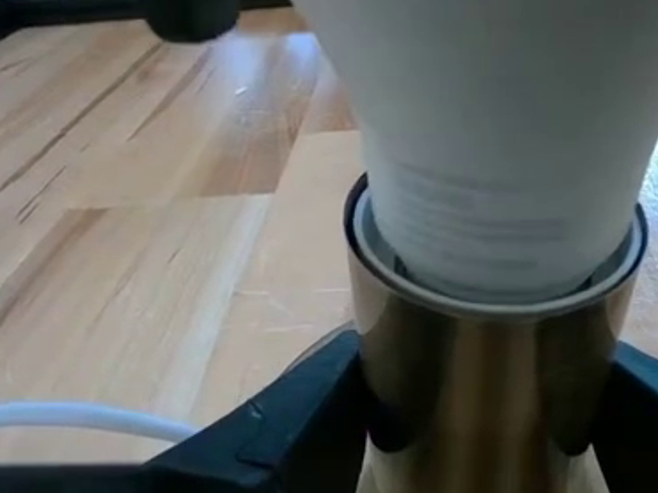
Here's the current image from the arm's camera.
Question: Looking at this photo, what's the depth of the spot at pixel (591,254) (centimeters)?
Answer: 6.7

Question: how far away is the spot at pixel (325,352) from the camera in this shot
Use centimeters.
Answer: 9.3

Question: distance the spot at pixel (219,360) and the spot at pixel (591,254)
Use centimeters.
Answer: 12.2

